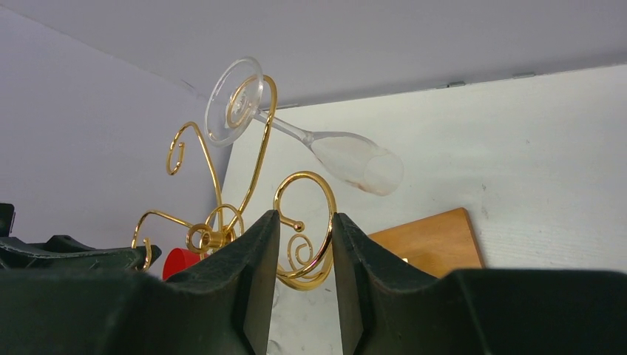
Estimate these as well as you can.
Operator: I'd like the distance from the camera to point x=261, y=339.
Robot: 94 millimetres.
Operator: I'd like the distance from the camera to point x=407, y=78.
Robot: 529 millimetres.
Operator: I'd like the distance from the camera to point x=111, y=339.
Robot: 29 millimetres.
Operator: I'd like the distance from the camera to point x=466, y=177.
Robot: 446 millimetres.
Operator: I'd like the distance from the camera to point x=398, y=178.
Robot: 496 millimetres.
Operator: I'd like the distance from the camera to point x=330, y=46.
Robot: 486 millimetres.
